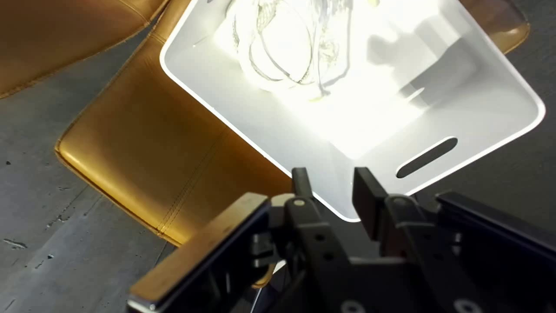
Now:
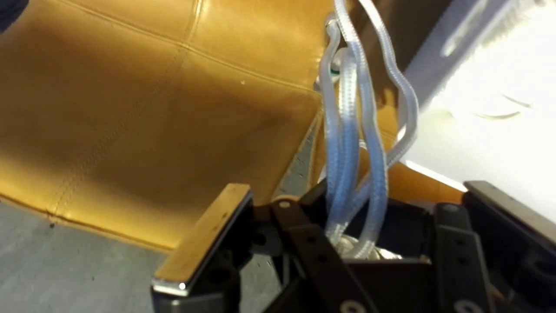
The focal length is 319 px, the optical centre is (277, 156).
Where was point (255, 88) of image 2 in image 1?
out of view
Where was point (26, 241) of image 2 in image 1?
out of view
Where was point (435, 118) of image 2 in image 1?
[232, 64]
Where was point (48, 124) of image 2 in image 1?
out of view
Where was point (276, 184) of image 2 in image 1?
[65, 59]
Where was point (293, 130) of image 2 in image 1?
[106, 31]
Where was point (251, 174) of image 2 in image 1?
[45, 45]
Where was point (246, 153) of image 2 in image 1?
[49, 30]
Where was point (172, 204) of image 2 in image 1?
out of view
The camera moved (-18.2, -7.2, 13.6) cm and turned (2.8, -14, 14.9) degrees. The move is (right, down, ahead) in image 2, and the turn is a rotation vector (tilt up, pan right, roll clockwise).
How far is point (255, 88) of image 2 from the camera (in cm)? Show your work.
Match in image 1: out of view, so can't triangulate
Depth: about 42.3 cm
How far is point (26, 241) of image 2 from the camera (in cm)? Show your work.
Match in image 1: out of view, so can't triangulate
Depth: about 36.4 cm
